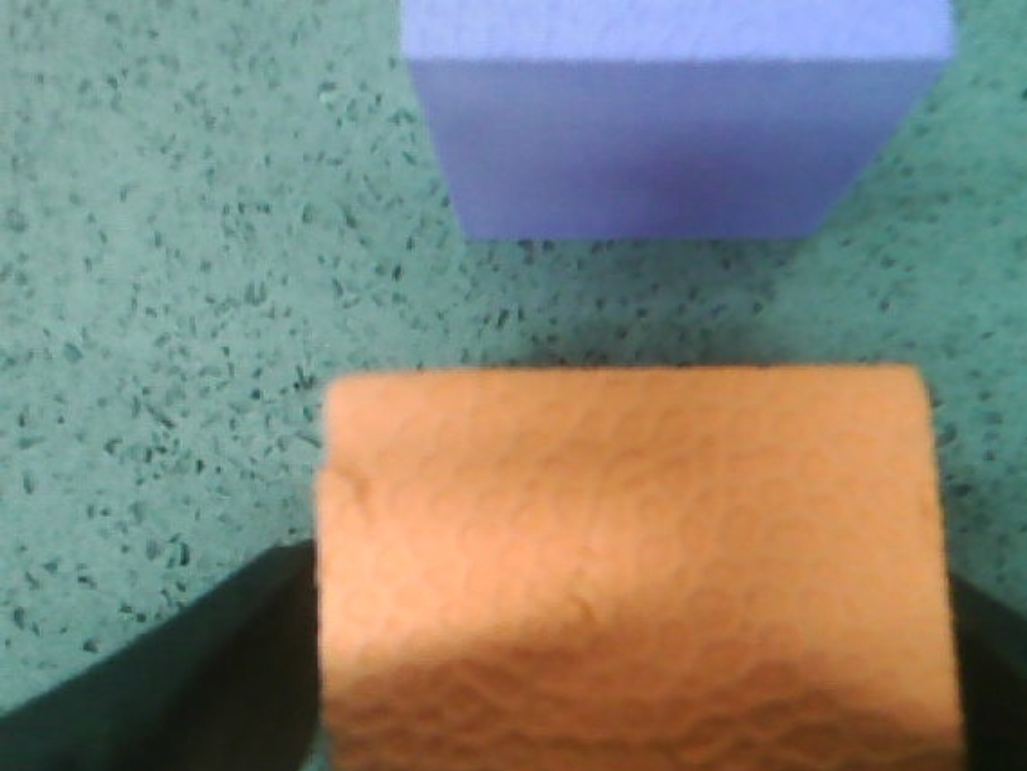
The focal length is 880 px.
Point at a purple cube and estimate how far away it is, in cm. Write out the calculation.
Pixel: (591, 118)
Edges: (428, 119), (901, 119)
Size in the image = 901 − 428 = 473 px
Physical size ≈ 5.9 cm
Distance from the camera = focal length × physical size / size in the image = 880 × 5.9 / 473 = 11.0 cm
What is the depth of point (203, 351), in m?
0.151
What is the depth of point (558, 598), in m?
0.084
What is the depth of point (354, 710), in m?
0.081
